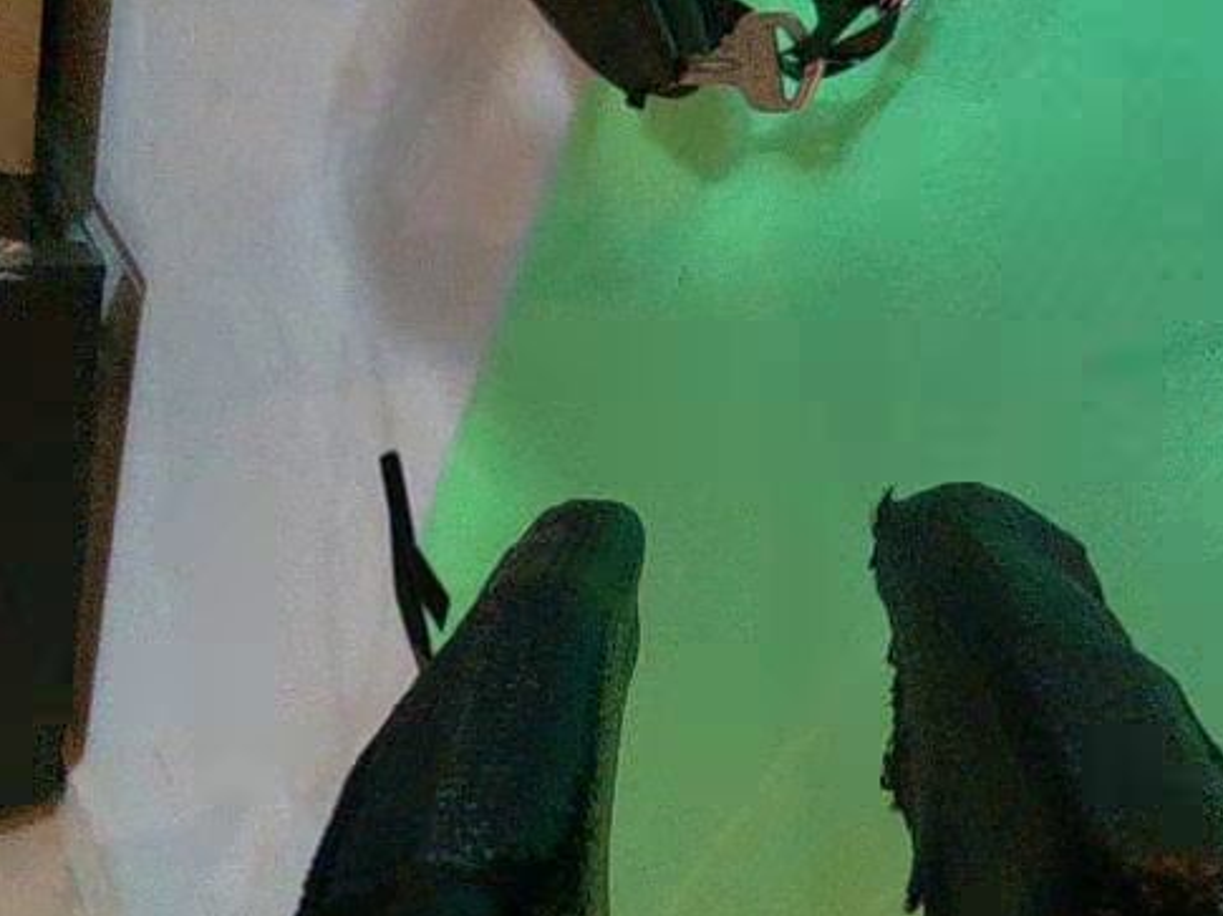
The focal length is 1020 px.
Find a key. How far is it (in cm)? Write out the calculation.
Position in the image: (742, 64)
Endpoints: (745, 97), (774, 14)
Apparent size = √((774 − 745)² + (97 − 14)²) = 88 px
Physical size ≈ 1.9 cm
Depth = focal length × physical size / apparent size = 1020 × 1.9 / 88 = 22.0 cm
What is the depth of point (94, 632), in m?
0.782
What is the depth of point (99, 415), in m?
0.706
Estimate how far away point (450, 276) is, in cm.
36.7
